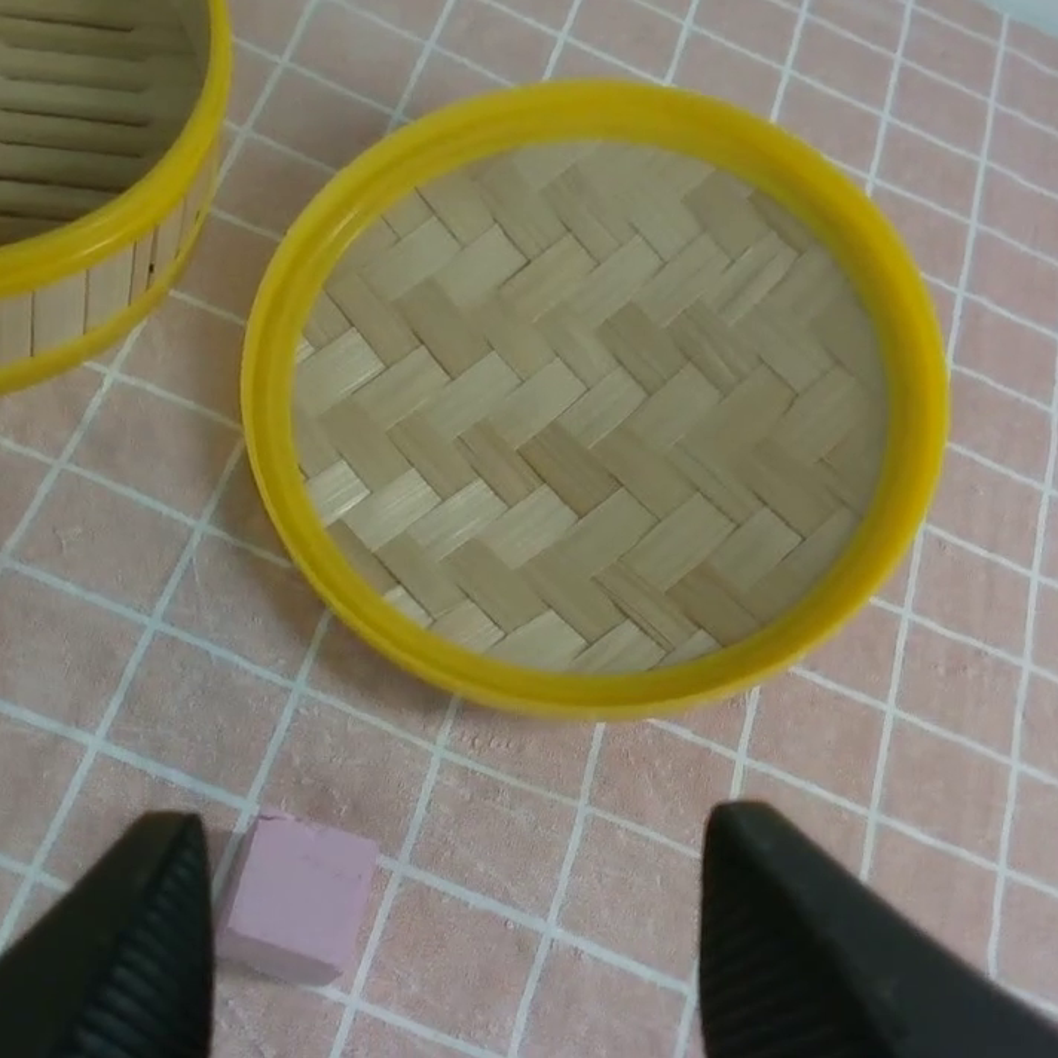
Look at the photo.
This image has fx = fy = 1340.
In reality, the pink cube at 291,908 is 3.7 cm wide.
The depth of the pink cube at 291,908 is 35.4 cm.
